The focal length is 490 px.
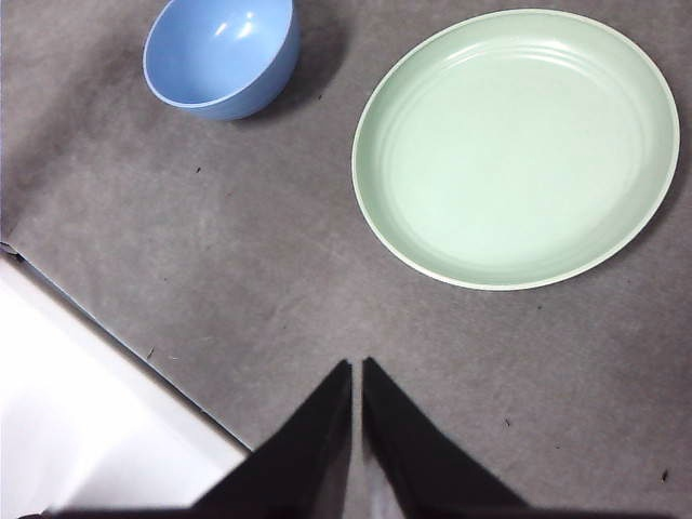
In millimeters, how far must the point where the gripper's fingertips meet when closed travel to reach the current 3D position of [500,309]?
207

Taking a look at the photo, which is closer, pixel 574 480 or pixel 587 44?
pixel 574 480

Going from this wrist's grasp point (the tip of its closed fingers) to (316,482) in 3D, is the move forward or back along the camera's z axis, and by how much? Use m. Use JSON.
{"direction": "back", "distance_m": 0.050}

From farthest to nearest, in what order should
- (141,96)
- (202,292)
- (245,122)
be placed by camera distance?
(141,96), (245,122), (202,292)

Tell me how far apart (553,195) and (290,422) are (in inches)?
10.95

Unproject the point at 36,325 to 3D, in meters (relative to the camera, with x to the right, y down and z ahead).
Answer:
(-0.277, 0.059, 0.426)

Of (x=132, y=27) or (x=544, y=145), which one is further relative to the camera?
(x=132, y=27)

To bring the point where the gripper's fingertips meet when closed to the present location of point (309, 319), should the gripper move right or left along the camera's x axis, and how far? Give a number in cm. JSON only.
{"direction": "left", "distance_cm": 3.3}

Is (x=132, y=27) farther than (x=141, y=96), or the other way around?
(x=132, y=27)

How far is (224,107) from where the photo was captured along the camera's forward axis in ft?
1.20

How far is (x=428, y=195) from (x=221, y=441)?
0.741 ft

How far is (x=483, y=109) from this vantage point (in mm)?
352

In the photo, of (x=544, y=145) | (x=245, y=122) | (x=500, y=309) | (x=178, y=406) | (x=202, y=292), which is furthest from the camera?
(x=245, y=122)

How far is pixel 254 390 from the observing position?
0.35 meters

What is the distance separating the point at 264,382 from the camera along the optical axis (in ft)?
1.13

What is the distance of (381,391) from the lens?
0.332ft

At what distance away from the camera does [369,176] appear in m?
0.35

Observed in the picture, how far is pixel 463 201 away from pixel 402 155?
0.06 metres

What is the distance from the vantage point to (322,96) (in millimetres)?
404

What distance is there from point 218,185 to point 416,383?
231 mm

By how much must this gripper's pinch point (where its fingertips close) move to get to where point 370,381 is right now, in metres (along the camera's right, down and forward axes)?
(0.002, -0.003, -0.016)

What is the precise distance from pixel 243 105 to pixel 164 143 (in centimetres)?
11.0

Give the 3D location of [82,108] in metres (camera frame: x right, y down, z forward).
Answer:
(-0.274, -0.151, 0.494)

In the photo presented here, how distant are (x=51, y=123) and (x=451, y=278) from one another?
1.467ft

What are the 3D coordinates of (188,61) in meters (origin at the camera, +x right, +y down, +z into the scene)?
(-0.146, -0.173, 0.430)

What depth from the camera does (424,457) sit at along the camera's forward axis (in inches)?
3.04

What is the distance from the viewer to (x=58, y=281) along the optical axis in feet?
1.43
